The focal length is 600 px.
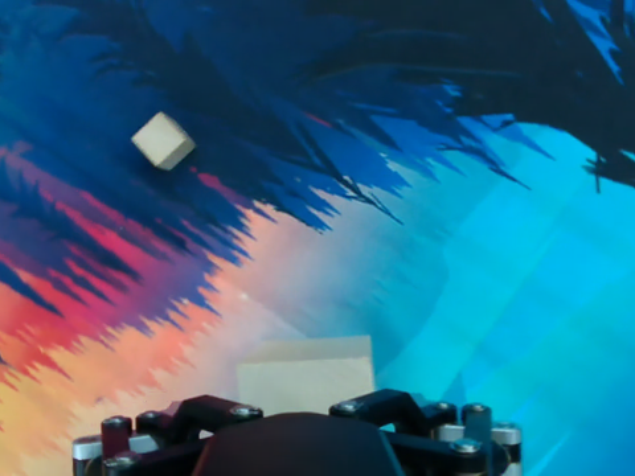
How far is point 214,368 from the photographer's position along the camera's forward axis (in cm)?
32.3

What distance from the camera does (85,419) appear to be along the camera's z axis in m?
0.329

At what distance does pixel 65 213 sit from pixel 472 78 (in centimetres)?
23.1

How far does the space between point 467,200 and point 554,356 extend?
91mm

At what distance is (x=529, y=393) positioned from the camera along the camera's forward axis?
309 millimetres

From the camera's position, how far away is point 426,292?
0.314 m

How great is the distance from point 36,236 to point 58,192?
0.091 ft

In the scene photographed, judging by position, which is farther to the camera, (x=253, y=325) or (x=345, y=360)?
(x=253, y=325)

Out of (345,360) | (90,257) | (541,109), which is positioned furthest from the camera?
(90,257)

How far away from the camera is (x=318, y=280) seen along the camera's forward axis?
31.8cm

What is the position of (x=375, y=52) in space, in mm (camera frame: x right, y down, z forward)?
(30, -97, 315)

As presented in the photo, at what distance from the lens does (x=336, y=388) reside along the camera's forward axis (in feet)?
0.843

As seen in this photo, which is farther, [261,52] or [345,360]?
[261,52]

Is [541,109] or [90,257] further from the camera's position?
[90,257]

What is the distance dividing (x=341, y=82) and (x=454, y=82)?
0.190 ft

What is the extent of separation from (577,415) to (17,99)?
34.4 cm

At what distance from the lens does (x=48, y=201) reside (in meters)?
0.331

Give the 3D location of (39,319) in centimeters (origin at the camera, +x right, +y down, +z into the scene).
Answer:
(-15.6, 4.6, 33.1)

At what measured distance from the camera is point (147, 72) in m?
0.326

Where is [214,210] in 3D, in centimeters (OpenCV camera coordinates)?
(-5.6, -1.5, 32.3)

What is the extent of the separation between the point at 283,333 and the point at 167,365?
0.067 metres

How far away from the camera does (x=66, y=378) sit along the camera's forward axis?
0.330 m

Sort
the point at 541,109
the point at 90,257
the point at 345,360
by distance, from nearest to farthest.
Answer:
the point at 345,360, the point at 541,109, the point at 90,257
